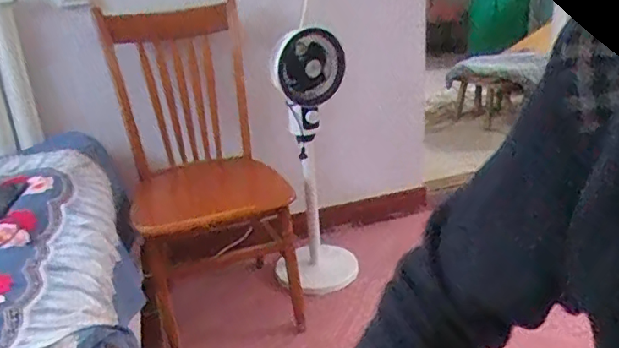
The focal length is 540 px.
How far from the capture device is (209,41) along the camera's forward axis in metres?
1.837

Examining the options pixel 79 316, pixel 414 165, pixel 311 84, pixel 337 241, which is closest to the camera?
pixel 79 316

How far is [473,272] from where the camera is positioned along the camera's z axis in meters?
0.435

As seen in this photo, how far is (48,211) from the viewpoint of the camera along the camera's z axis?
1.193 metres

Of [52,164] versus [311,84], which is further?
[311,84]

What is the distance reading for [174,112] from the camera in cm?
232.4

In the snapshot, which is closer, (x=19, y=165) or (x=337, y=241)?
(x=19, y=165)

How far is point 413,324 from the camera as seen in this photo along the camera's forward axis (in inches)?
17.27

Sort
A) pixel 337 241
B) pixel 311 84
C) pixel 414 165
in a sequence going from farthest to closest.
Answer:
1. pixel 414 165
2. pixel 337 241
3. pixel 311 84

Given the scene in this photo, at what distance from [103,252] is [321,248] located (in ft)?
3.126

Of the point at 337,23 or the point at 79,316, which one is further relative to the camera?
the point at 337,23

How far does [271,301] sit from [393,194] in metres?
0.807

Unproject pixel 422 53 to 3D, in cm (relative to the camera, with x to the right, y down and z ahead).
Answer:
(44.4, -47.4, 213.8)

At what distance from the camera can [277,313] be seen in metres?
1.669

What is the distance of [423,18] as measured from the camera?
2080 millimetres

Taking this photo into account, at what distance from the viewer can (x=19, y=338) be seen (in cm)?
82.8

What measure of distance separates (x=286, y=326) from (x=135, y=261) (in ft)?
1.685

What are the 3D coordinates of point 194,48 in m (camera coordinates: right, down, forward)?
(-0.380, -0.413, 1.790)

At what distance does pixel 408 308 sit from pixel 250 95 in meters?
1.720

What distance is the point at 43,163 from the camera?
4.488ft

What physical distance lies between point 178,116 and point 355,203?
867mm

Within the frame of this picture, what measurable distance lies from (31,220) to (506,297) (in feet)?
3.420

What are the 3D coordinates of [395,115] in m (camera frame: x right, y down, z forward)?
(0.345, -0.236, 2.185)
